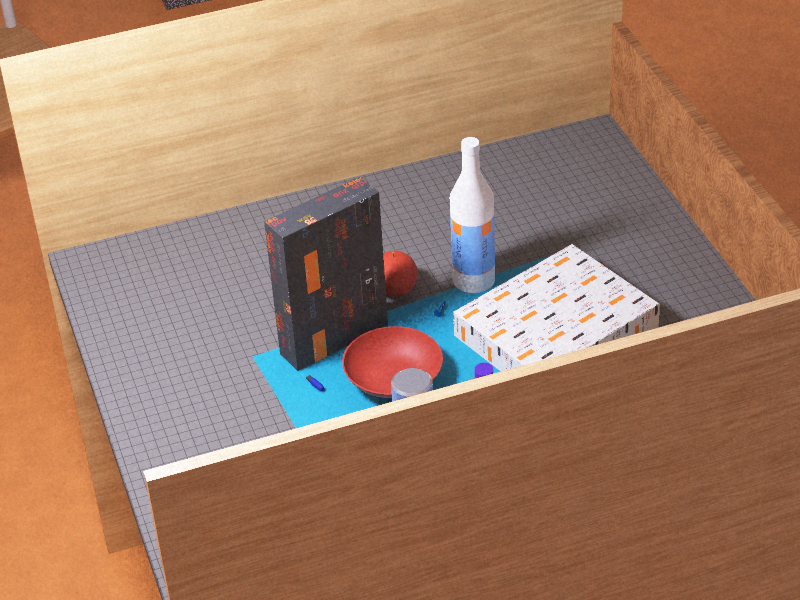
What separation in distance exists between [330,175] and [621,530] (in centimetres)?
109.6

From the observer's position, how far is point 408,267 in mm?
3251

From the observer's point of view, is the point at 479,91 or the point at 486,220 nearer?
the point at 486,220

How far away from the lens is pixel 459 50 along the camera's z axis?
3469mm

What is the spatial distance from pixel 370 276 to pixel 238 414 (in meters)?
0.322

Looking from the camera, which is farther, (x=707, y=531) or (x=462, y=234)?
(x=462, y=234)

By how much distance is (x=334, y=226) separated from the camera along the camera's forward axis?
9.920 feet

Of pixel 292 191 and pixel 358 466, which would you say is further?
pixel 292 191

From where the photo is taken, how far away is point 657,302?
124.53 inches

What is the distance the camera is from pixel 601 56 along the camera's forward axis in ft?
11.788

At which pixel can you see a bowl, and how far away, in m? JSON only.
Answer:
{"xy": [389, 357], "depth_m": 3.164}

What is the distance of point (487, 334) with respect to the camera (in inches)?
122.89

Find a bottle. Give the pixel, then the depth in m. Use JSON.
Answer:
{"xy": [472, 224], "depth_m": 3.189}

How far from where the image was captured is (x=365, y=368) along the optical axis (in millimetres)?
3143

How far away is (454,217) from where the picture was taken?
10.498 ft

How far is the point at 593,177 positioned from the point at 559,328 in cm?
50.4

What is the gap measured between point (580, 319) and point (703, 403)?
1.780 feet

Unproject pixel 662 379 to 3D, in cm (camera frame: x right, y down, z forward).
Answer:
(36.3, 11.0, 256.3)

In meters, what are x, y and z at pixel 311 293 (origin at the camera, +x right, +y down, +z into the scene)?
(-0.147, -0.011, 3.074)
